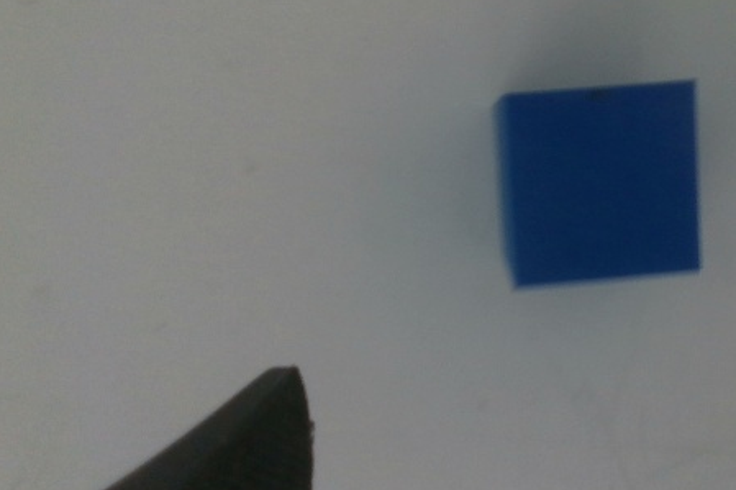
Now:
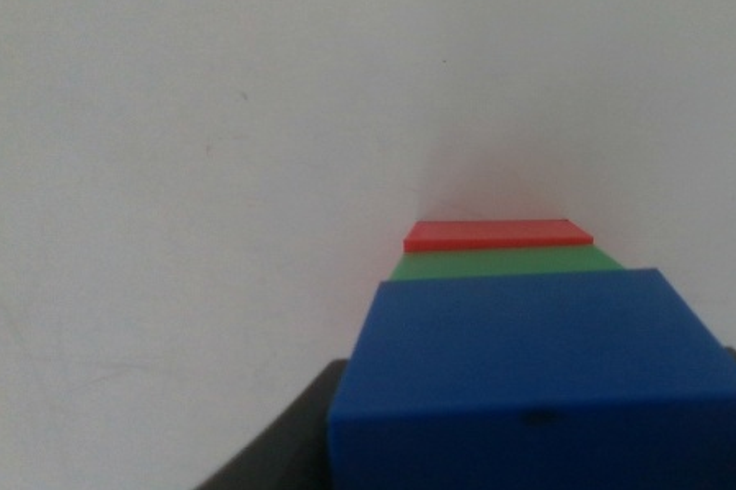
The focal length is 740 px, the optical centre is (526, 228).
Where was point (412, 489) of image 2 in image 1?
moved
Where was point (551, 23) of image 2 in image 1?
out of view
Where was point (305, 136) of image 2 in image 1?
out of view
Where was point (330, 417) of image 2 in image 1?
on the gripper
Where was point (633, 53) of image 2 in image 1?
out of view
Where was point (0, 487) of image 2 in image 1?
out of view
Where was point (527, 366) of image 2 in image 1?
on the gripper
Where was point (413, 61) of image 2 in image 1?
out of view
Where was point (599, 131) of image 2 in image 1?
out of view
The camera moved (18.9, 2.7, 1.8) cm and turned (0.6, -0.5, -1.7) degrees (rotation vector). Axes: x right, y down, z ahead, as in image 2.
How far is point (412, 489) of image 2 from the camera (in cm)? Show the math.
In image 1: it moved, so can't triangulate
Depth ≈ 8.9 cm
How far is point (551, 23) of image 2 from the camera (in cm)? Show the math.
In image 1: out of view, so can't triangulate
Depth ≈ 23.7 cm
